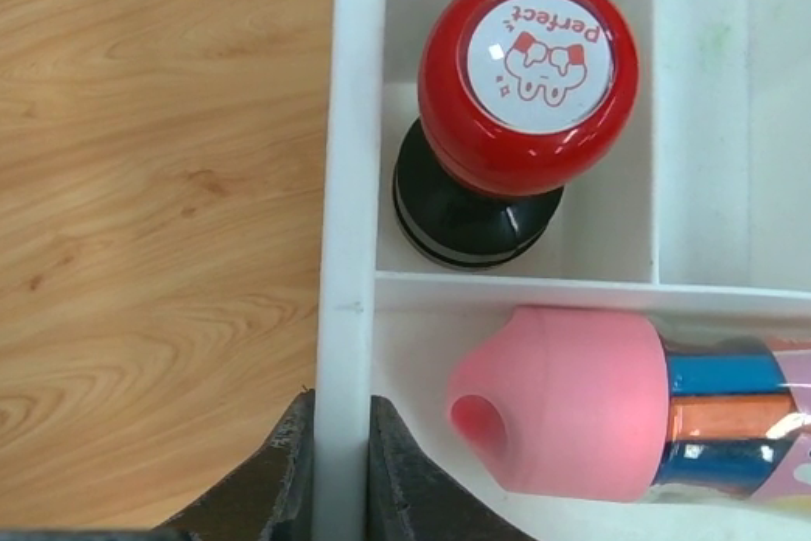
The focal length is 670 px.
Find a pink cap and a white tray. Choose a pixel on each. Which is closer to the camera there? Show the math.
Pink cap: pixel (556, 394), depth ≈ 13.1 cm
White tray: pixel (782, 199), depth ≈ 16.4 cm
Compare the depths: 13.1 < 16.4
Closer: pink cap
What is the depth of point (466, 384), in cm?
14.3
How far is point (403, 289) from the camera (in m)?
0.133
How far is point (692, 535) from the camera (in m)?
0.169
